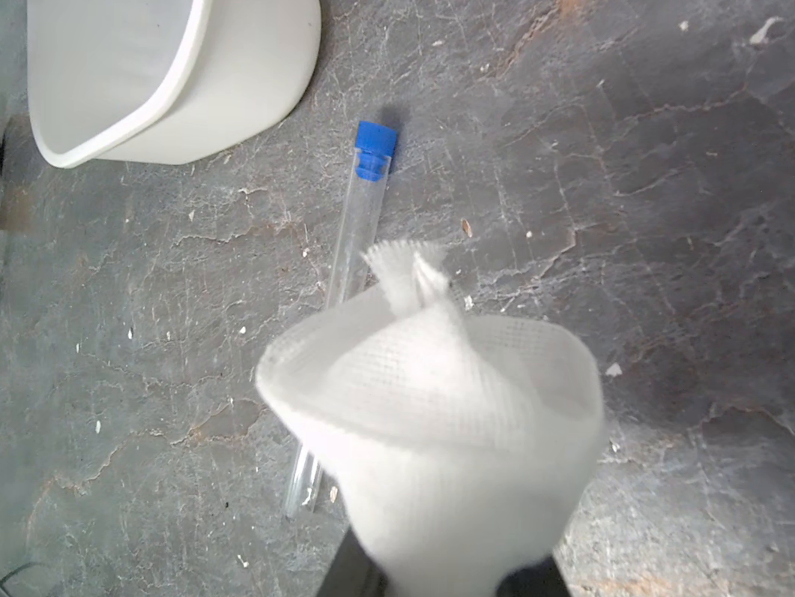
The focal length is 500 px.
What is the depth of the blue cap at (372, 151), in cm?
17.9
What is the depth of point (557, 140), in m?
0.164
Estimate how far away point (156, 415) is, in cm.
29.9
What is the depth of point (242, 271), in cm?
25.7
